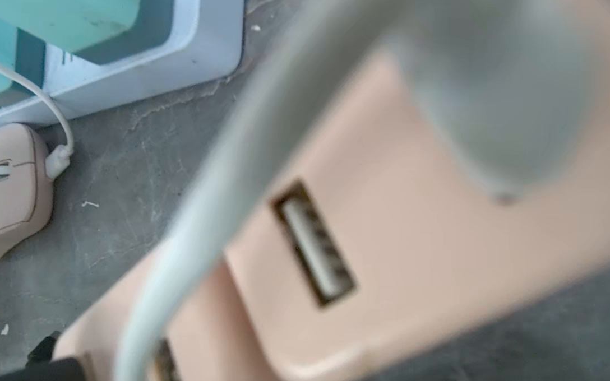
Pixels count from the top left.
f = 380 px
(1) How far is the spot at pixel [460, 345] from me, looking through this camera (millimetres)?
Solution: Approximately 98 millimetres.
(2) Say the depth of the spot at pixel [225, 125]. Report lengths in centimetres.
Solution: Roughly 14.2 centimetres.
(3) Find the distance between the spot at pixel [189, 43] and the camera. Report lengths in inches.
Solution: I'd say 4.7 inches.
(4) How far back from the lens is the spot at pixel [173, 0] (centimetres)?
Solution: Approximately 12.2 centimetres.
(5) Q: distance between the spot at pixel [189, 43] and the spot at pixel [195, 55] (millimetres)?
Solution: It comes to 6 millimetres.
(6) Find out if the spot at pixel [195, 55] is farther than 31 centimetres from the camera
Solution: Nope
